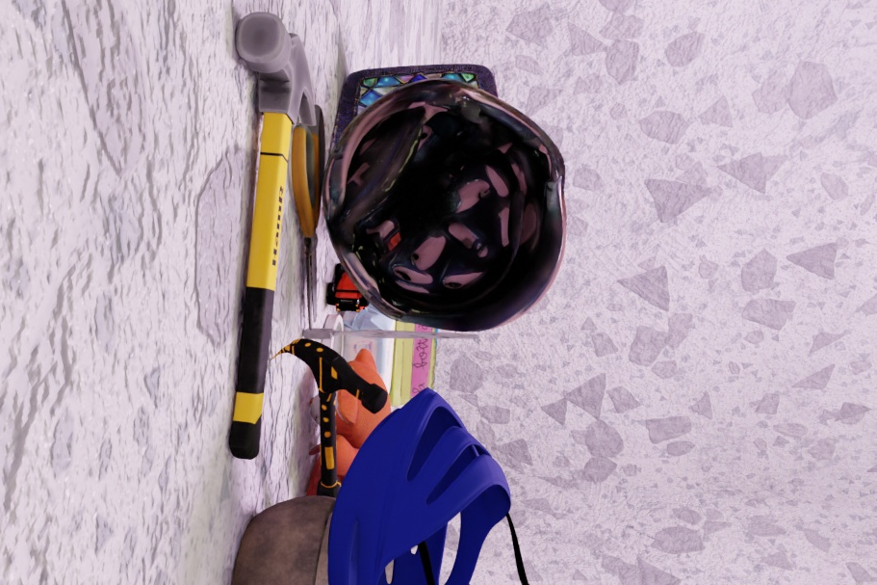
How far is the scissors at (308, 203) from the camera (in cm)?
85.9
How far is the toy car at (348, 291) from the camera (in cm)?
107.8
